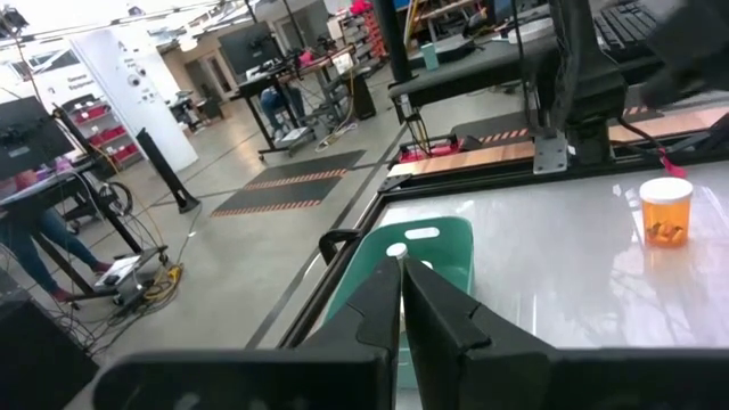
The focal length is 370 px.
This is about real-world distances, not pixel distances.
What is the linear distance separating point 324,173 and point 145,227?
1.818m

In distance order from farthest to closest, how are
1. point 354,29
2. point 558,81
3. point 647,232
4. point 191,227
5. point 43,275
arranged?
point 354,29 > point 191,227 > point 43,275 > point 558,81 > point 647,232

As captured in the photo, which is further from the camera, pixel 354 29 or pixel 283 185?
pixel 354 29

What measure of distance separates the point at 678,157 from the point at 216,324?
7.189 ft

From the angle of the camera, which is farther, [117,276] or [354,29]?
[354,29]

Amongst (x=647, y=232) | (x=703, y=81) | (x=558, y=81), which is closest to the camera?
(x=703, y=81)

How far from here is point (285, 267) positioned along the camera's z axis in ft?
7.742

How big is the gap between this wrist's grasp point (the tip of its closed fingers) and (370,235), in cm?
39.0

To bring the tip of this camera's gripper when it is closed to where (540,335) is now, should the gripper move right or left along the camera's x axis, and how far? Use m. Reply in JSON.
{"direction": "right", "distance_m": 0.166}

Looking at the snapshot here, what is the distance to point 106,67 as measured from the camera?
13.490ft

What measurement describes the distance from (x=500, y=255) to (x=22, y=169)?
2972mm

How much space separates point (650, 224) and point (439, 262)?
24.4 cm

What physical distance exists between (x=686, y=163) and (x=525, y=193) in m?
0.209

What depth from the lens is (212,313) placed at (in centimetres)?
221.8

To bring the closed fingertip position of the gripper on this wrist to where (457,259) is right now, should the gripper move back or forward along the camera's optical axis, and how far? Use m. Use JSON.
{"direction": "forward", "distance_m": 0.374}

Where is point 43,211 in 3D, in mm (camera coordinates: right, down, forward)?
(-2251, 19, 2538)

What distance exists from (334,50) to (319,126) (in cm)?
93.7

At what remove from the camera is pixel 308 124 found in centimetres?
470.4

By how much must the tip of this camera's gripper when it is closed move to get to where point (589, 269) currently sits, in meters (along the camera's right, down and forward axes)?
(0.244, 0.051, 0.311)

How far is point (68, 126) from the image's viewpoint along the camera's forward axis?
260.1 centimetres

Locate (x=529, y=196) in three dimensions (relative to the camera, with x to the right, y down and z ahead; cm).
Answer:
(25.5, -1.9, 58.2)

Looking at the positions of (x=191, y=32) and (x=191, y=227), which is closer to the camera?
(x=191, y=227)

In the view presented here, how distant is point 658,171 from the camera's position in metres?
0.518

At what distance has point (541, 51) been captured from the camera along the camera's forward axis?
698 mm

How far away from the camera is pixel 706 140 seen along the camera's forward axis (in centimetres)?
49.1

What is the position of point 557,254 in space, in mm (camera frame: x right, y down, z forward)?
(237, 58, 459)

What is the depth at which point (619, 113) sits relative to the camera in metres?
0.524
